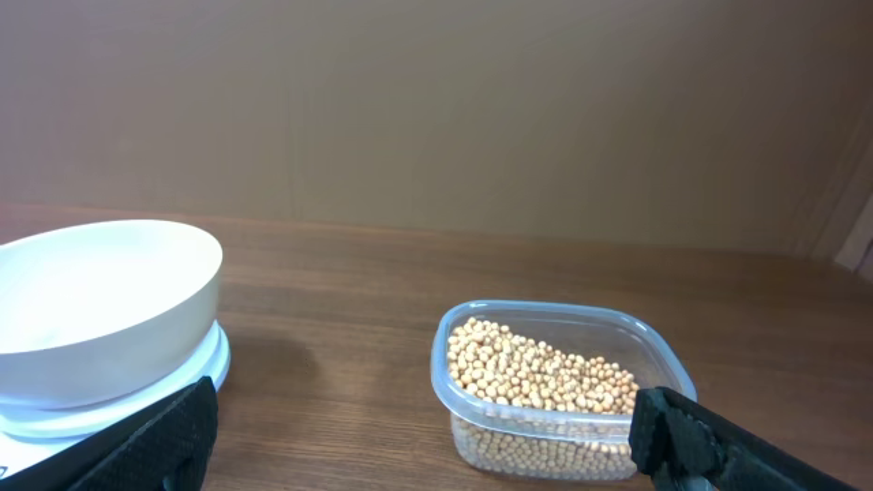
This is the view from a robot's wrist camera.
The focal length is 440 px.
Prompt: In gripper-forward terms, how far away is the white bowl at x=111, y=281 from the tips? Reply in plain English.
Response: Moving straight along its axis, the tool tip reaches the level of the white bowl at x=111, y=281 after 24.2 cm.

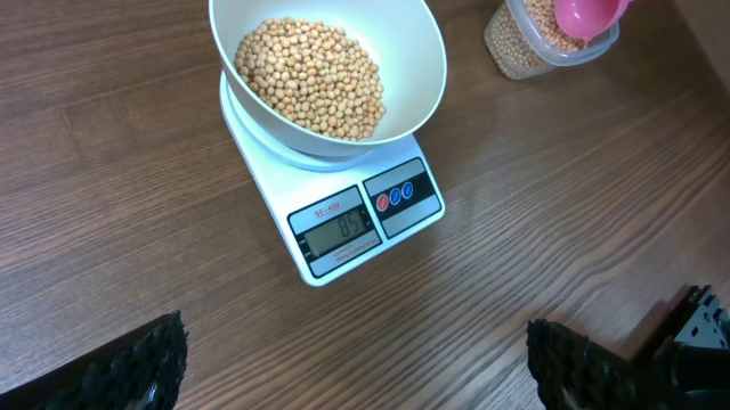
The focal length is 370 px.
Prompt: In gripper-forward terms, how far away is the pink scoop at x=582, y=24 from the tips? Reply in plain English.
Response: Moving straight along its axis, the tool tip reaches the level of the pink scoop at x=582, y=24 after 35.7 cm.

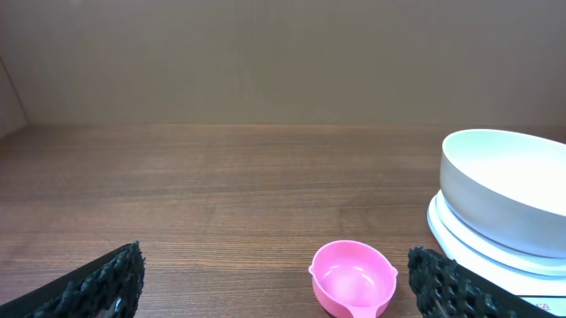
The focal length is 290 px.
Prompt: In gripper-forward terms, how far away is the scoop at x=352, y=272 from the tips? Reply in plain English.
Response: Moving straight along its axis, the tool tip reaches the level of the scoop at x=352, y=272 after 13.5 cm.

